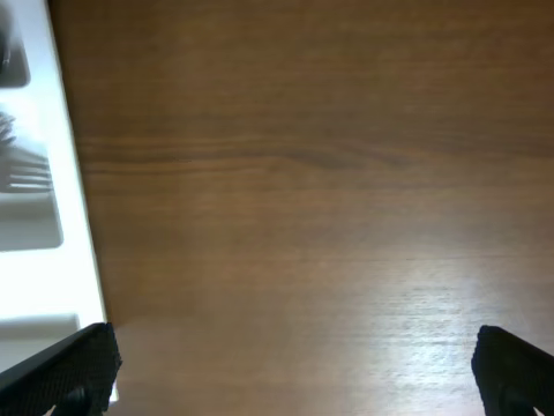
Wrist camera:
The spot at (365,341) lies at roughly 307 mm from the camera.
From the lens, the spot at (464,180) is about 274 mm away.
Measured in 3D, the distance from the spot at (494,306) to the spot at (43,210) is 365 mm.
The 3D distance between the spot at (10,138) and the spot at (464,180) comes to 335 mm.
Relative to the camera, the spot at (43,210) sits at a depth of 295 mm.
